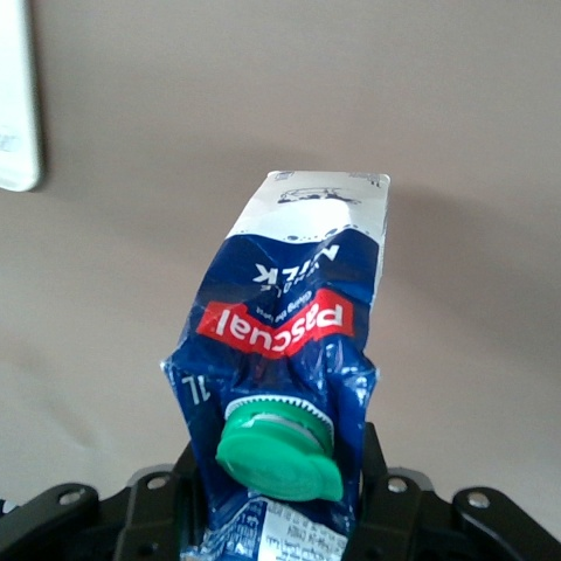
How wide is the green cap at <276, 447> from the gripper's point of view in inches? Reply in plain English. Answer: Probably around 1.2 inches.
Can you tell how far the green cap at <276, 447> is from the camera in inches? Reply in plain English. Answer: 4.4 inches from the camera.
